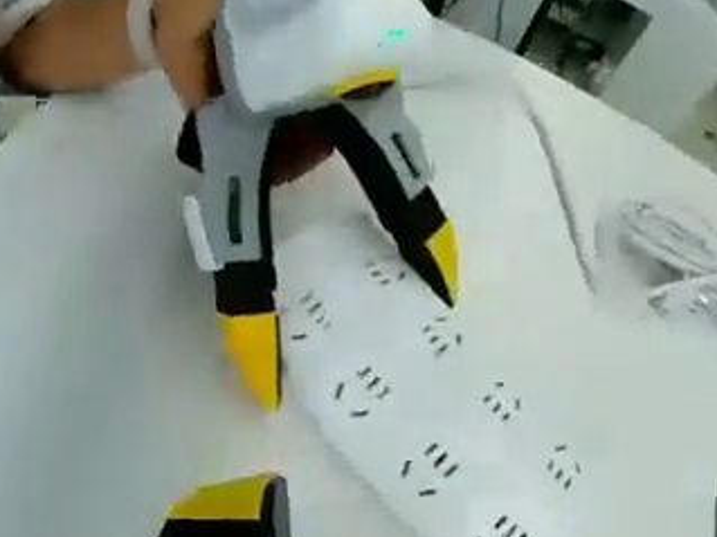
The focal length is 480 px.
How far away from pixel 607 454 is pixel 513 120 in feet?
1.036

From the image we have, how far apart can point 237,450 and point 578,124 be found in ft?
1.459

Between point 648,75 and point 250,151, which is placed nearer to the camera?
point 250,151

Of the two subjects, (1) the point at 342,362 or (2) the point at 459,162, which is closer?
(1) the point at 342,362

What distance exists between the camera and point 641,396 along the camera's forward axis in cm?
26.5

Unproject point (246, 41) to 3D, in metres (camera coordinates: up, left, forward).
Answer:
(0.079, 0.045, 0.154)

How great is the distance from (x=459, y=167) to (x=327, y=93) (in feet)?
0.715

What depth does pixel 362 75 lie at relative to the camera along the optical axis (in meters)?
0.152

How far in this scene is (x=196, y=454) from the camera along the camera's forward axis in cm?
20.3

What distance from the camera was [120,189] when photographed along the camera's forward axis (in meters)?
0.280

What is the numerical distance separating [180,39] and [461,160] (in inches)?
9.56

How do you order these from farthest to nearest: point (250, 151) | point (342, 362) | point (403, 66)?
point (342, 362) → point (250, 151) → point (403, 66)

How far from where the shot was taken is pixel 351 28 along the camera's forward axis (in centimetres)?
14.1

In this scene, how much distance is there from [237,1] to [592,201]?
0.339 meters

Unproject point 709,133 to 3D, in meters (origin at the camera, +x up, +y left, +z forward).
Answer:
(0.829, -1.968, 2.117)

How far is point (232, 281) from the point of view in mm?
194

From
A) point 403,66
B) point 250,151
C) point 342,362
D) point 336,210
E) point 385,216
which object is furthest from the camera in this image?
point 336,210

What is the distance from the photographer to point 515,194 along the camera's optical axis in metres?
0.355

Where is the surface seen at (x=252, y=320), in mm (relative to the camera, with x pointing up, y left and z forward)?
(-21, 46, 198)

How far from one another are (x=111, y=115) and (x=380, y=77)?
10.35 inches

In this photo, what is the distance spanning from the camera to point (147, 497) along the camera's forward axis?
0.185 metres

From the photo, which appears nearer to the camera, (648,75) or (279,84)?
(279,84)

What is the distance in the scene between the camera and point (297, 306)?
8.92 inches
